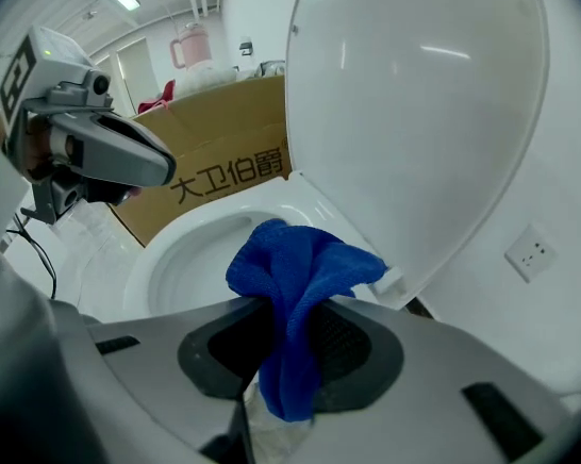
1. Looking at this photo, what's the depth of the blue cloth at 299,279 (meters)?
That's 0.105 m.
2. Find the distance between pixel 178,232 and the blue cloth at 299,279. Answer in meters.
I'd say 0.341 m.
3. Pixel 287,217 — depth (meters)?
About 0.306 m from the camera.
4. What depth does the camera see pixel 430,298 at (meters)?
That's 0.390 m.
5. Give the depth of pixel 376,212 relative to the camera. Answer in meters.
0.183 m from the camera.
6. depth of pixel 396,166
Answer in meters.
Maybe 0.132 m.
7. What's the distance to pixel 358,194 from the camera position (meters)?
It's roughly 0.204 m from the lens.
